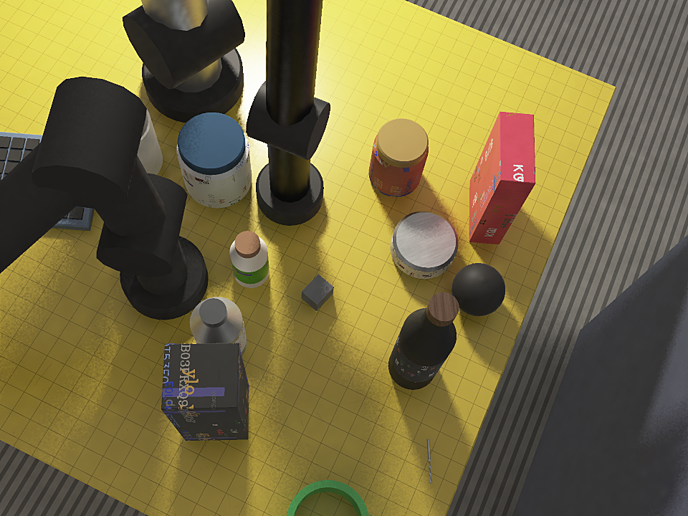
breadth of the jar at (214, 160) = 8.5 centimetres
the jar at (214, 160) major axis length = 12.3 centimetres
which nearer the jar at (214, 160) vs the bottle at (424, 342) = The bottle
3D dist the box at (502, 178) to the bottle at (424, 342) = 21.2 centimetres
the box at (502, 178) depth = 90.0 centimetres
